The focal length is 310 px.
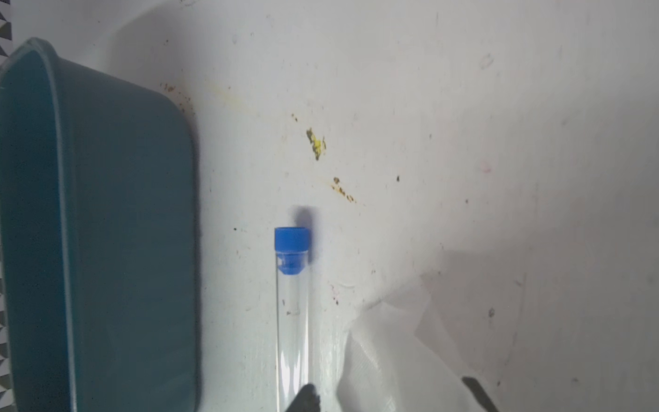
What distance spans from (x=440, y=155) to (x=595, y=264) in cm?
5.6

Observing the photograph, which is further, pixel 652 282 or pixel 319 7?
pixel 319 7

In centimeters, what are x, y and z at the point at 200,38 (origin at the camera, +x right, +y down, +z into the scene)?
(-7.8, -9.6, 20.8)

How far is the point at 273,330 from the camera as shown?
0.167 m

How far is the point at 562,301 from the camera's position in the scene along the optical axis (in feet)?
0.280

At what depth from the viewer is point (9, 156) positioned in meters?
0.248

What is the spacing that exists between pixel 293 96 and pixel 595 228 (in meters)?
0.131

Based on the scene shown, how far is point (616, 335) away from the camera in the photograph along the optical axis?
77 mm

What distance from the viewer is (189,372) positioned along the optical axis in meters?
0.201

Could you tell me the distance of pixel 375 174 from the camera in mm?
126

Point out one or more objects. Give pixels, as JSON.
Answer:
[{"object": "crumpled white tissue wad", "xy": [407, 365]}]

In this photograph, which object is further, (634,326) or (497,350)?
(497,350)

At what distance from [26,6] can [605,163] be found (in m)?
0.676

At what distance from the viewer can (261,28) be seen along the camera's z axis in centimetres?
17.3

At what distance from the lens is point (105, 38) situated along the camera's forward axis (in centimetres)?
30.7

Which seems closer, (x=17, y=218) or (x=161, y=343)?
(x=161, y=343)

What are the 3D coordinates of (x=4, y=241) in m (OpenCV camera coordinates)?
(-0.228, 0.024, 0.250)

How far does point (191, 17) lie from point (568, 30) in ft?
0.693
